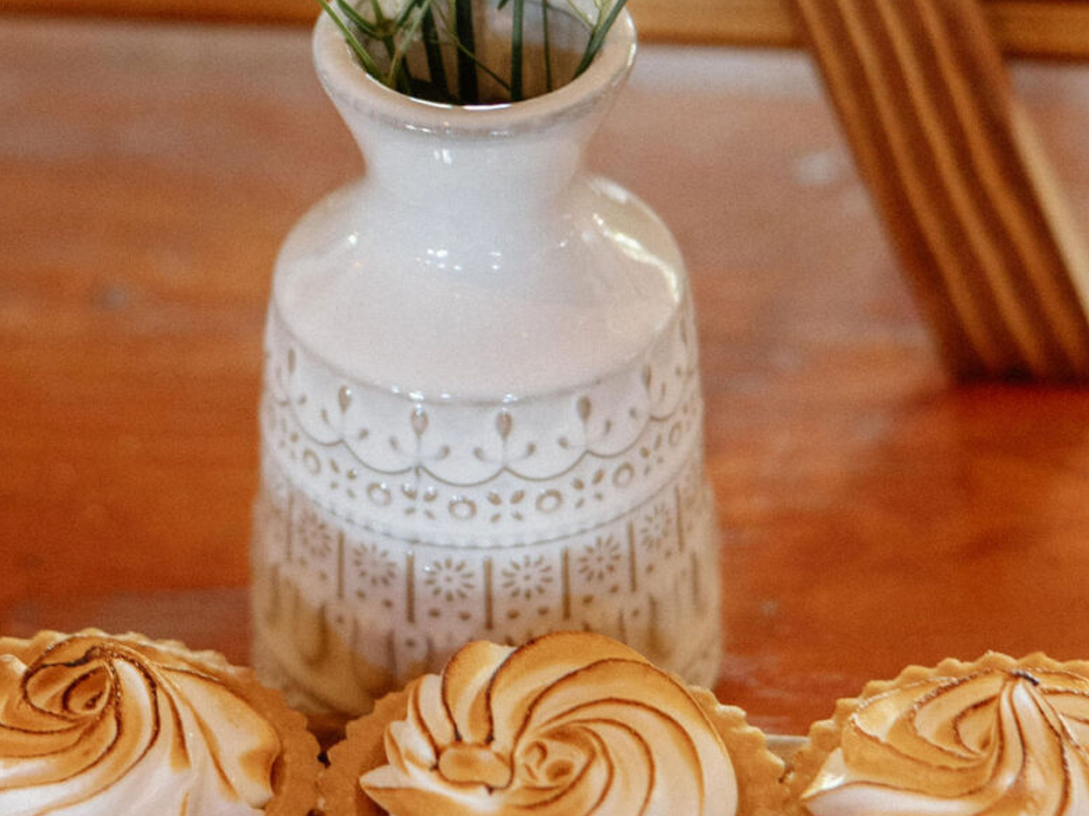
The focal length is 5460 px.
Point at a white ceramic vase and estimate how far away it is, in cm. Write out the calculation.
Pixel: (479, 394)
Edges: (436, 664), (493, 3)
Apparent span = sqrt((493 - 436)^2 + (664 - 3)^2) = 663 px
Real span ≈ 11.8 cm
Distance = focal length * real span / apparent span = 5460 * 11.8 / 663 = 97.2 cm
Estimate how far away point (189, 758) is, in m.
0.95
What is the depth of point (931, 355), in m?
1.17
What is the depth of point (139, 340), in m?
1.19
